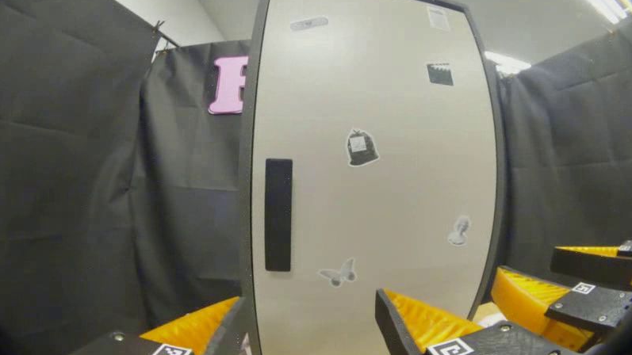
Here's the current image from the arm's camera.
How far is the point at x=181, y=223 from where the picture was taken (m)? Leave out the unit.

0.889

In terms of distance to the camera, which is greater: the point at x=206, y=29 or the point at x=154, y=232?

point at x=206, y=29

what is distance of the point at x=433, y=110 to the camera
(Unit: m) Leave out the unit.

0.320

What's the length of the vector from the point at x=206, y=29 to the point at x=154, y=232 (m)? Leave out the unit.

2.325

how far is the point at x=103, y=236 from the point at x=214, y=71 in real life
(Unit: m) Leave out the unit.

0.960

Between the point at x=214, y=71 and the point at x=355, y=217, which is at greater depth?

point at x=214, y=71

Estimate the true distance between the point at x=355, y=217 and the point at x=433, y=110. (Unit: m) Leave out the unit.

0.200

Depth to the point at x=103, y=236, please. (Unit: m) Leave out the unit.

0.680

